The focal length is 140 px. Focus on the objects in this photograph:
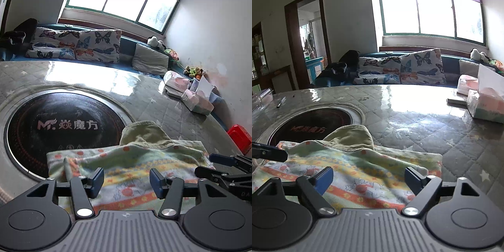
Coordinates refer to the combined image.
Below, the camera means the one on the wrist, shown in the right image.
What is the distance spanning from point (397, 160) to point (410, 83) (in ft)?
5.336

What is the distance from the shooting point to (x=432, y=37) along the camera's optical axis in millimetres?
2096

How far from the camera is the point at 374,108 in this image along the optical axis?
1.310ft

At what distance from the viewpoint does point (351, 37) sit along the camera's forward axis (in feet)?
6.069

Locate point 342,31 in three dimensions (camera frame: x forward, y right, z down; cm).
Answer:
(181.6, -51.4, -145.3)

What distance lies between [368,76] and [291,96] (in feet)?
4.157

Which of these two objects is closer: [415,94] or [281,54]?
[415,94]

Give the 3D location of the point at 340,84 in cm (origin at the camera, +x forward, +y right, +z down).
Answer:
(169.6, -45.6, -52.6)

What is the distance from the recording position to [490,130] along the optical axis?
27.4 cm

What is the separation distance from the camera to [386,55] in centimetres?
183.8

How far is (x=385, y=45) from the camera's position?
2.342 meters

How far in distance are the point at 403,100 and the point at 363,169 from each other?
29.5cm

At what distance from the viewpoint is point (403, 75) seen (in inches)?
68.44

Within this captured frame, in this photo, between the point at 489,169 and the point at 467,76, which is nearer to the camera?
the point at 489,169

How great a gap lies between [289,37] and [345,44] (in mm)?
1205

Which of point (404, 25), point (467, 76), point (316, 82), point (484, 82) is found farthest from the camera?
point (404, 25)

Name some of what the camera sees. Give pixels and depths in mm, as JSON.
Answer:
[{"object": "pen", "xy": [280, 102], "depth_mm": 530}, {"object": "worktop", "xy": [407, 124], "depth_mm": 319}]

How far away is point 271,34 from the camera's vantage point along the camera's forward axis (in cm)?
188.0
